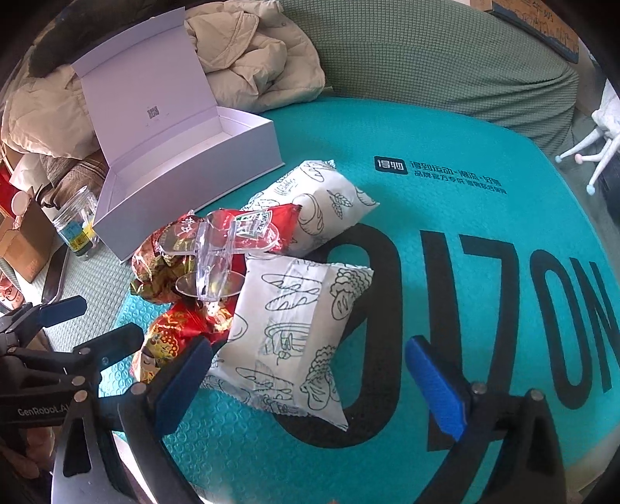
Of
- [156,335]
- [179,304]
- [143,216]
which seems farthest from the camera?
[143,216]

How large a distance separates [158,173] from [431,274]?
1.352 feet

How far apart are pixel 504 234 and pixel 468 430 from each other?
8.83 inches

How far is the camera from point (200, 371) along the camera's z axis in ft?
0.300

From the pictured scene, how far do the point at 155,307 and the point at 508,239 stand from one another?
0.341 metres

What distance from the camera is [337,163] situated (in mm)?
264

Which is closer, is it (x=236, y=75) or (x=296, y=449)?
(x=296, y=449)

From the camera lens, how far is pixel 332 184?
0.519ft

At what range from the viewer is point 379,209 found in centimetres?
21.2

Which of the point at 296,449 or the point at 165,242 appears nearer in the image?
the point at 296,449

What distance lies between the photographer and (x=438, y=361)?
0.080 metres

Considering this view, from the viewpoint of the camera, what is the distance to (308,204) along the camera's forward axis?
0.158m

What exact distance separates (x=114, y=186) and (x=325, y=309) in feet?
1.242

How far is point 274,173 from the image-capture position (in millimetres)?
260

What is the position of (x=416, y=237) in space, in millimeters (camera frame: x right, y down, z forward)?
(94, -27, 190)

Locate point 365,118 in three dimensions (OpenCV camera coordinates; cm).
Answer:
(10.1, -26.4, 35.0)

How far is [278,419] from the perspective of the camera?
0.393 ft

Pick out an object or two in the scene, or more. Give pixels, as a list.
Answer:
- small clear plastic stemmed cup [213, 267]
